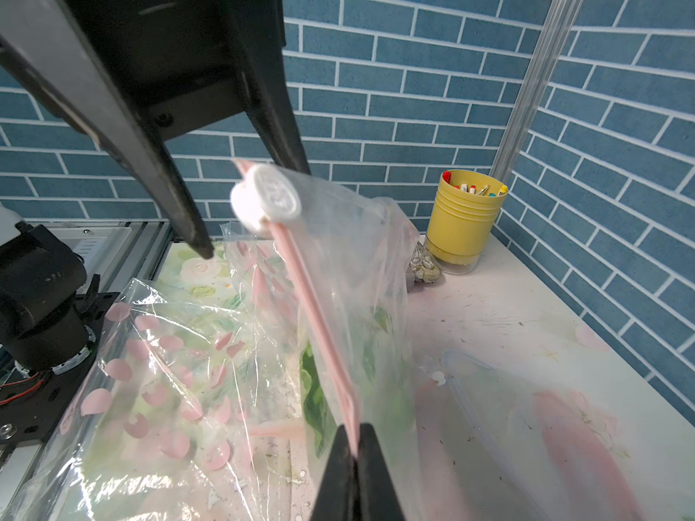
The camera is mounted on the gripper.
what's the real distance the spot at (40, 266) to the spot at (8, 17)
A: 52.9 cm
B: 29.8 cm
B
What depth does the camera see the spot at (40, 266) at?
A: 27.7 cm
B: 52.5 cm
A
distance from the spot at (658, 259) to the spot at (599, 398)?
A: 20.8 cm
B: 9.0 cm
C: 13.7 cm
A
how far is it the spot at (483, 279) to the spot at (516, 267)
A: 5.7 cm
B: 3.0 cm
C: 10.8 cm
C
